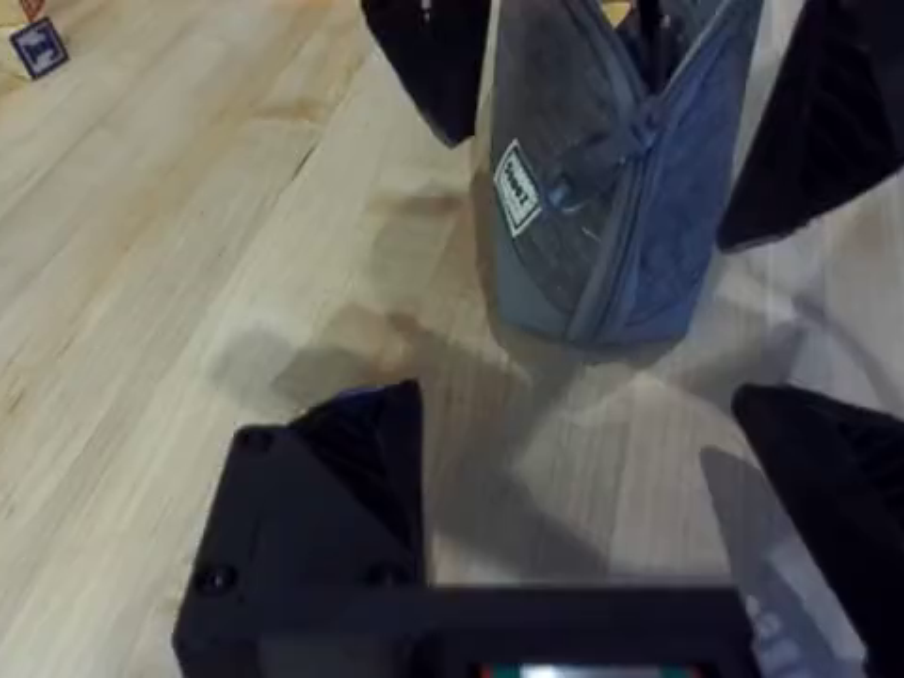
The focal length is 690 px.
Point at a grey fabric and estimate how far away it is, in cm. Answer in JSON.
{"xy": [611, 181], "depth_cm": 21.4}
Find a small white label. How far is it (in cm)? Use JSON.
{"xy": [515, 181], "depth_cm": 26.9}
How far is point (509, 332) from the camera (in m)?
0.279
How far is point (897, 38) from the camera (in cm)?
13.6
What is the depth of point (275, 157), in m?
0.361
